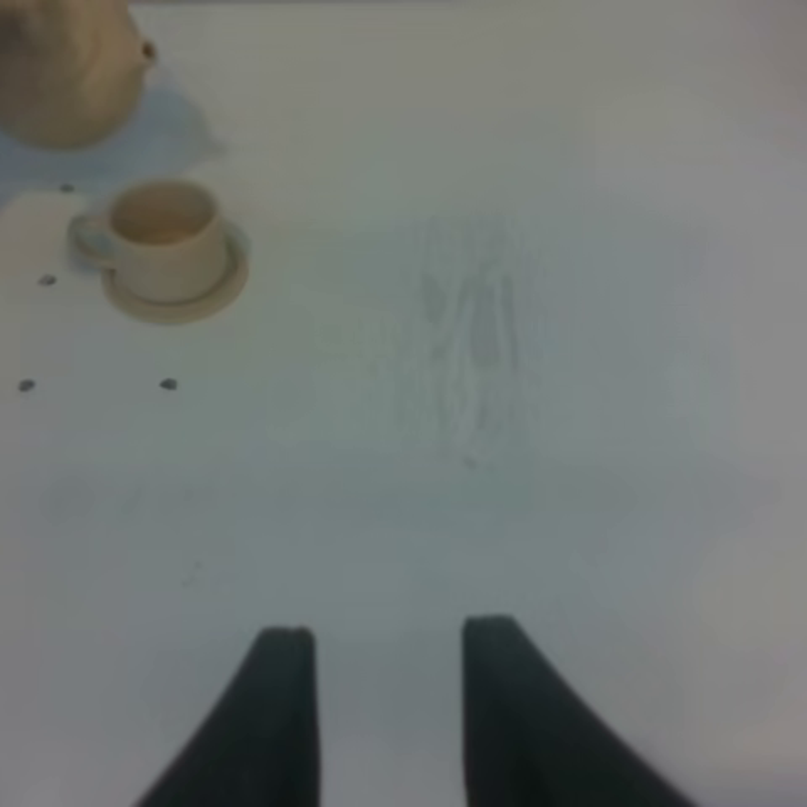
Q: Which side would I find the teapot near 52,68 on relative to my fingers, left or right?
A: left
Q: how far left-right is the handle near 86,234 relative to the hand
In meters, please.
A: 0.131 left
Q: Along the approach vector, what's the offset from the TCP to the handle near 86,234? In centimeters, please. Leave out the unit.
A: 40.9
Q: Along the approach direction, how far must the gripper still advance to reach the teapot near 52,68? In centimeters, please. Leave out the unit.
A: 37.9
